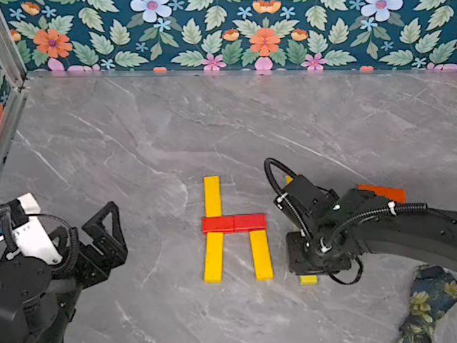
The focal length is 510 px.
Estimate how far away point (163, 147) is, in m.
1.095
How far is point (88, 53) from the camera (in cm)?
122.1
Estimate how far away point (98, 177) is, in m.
1.050
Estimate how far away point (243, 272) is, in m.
0.921
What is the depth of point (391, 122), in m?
1.137
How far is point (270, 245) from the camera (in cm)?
94.5
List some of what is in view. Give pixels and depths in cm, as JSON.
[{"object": "yellow block", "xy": [214, 260], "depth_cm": 91.7}, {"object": "red block flat", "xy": [210, 225], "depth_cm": 98.2}, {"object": "yellow block upright of h", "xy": [211, 186], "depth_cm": 102.1}]
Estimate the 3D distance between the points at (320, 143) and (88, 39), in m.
0.579
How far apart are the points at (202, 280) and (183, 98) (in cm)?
43.6
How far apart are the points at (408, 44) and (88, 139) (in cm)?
75.7
